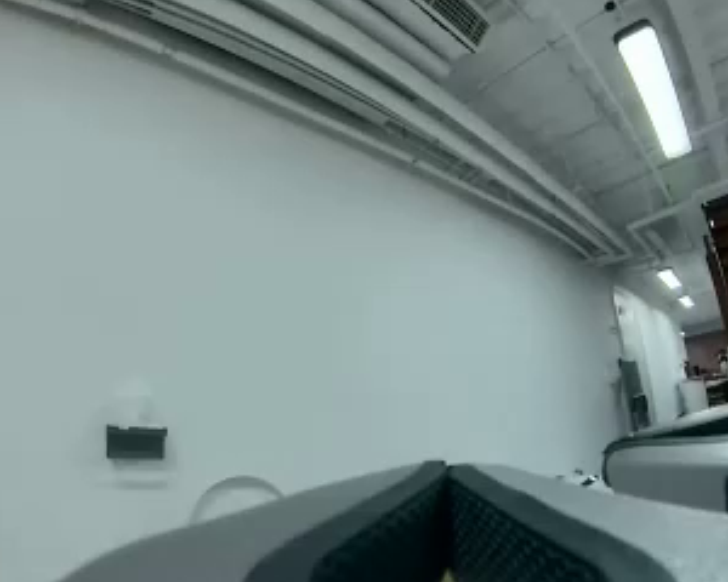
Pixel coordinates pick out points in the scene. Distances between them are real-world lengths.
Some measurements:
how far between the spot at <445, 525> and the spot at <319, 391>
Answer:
133 cm
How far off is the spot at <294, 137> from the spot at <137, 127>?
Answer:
68 cm
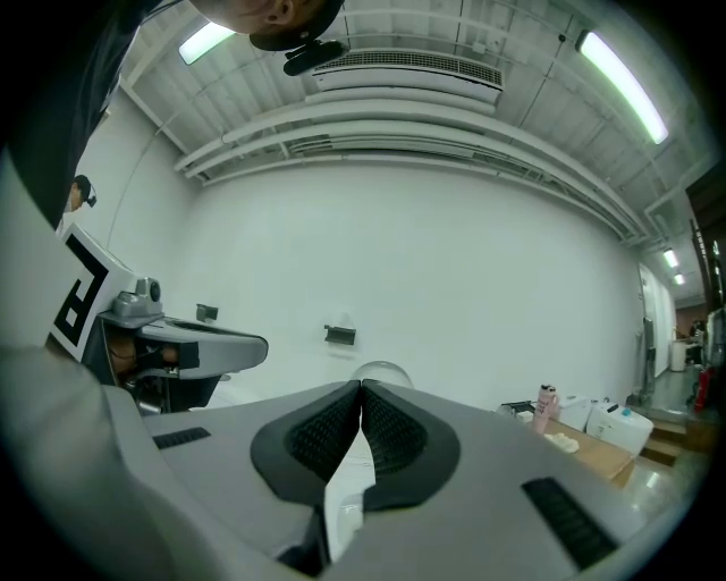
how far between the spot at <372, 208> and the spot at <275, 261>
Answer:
80 cm
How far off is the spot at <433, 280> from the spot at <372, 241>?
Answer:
47 cm
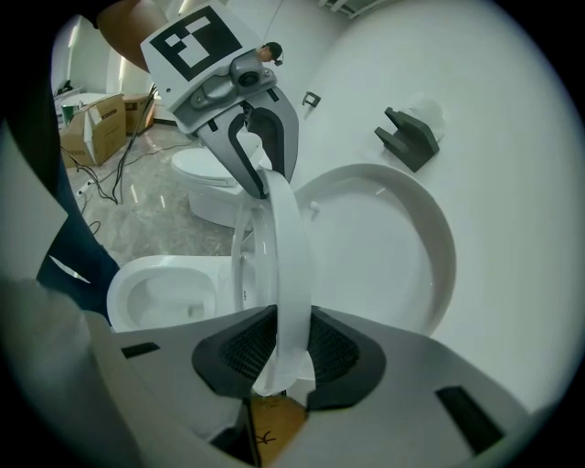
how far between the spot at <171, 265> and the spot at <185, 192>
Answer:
91 cm
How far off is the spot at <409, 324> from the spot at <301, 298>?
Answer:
16 cm
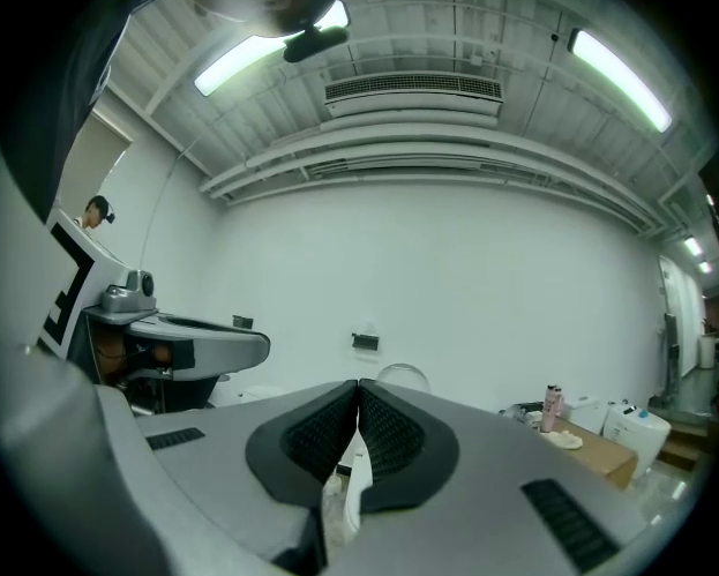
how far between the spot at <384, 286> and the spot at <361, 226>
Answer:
56 cm
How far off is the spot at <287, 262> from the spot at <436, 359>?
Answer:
139 cm
